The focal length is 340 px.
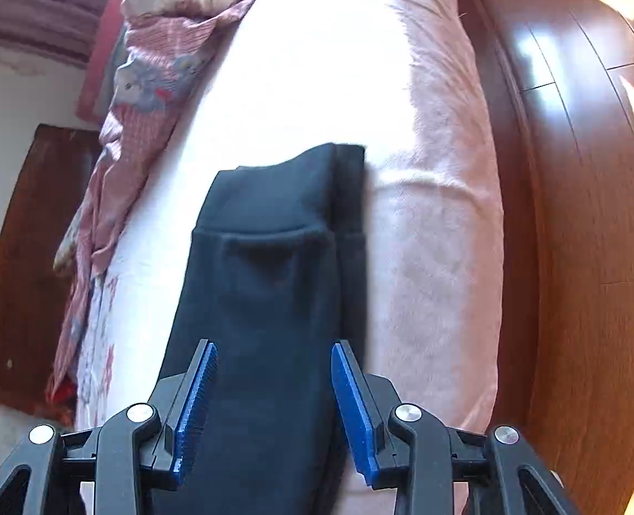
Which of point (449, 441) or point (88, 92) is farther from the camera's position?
point (88, 92)

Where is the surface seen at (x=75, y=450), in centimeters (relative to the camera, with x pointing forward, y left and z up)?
(5.7, 5.7, -4.8)

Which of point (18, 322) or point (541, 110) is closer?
point (541, 110)

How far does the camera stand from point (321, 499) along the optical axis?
138 millimetres

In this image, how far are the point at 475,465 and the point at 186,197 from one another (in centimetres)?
37.6

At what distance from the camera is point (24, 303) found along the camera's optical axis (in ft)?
4.593

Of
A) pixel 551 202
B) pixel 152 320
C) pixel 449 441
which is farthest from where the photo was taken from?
pixel 551 202

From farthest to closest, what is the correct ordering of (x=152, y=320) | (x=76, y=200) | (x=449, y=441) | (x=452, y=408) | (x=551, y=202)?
(x=76, y=200), (x=551, y=202), (x=152, y=320), (x=452, y=408), (x=449, y=441)

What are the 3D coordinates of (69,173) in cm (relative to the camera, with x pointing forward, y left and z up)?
(165.2, 150.9, 54.1)

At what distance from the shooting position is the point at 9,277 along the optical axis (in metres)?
1.361

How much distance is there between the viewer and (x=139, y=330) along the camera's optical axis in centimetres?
39.7

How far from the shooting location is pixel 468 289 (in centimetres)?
15.8

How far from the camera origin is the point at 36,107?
1.581m

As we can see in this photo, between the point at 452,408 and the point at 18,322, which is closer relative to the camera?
the point at 452,408

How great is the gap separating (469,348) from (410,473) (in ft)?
0.358

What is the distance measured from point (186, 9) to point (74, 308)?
1151 millimetres

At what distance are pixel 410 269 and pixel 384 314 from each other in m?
0.025

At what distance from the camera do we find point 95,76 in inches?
48.46

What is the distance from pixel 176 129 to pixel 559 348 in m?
0.768

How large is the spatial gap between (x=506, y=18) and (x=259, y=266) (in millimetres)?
947

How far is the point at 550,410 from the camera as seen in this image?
423mm

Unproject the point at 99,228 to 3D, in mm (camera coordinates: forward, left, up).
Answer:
(900, 669, 97)

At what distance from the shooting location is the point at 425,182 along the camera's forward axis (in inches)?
6.64
